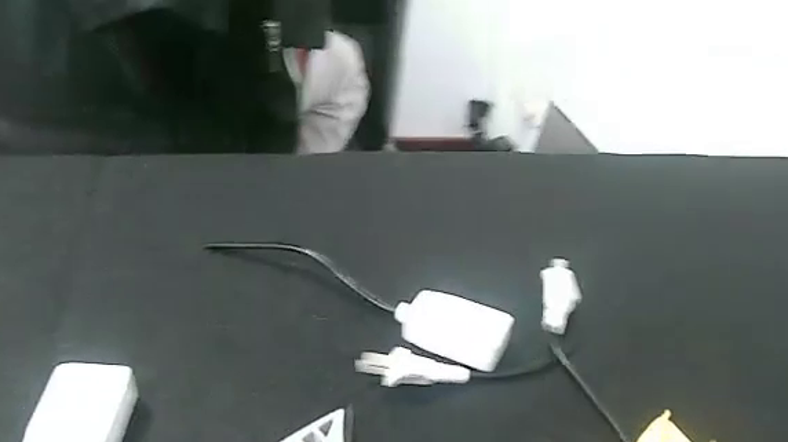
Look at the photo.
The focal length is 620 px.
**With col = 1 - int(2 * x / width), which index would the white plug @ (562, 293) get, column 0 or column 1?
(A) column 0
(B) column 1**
(A) column 0

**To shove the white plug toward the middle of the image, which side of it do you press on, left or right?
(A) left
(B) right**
(B) right

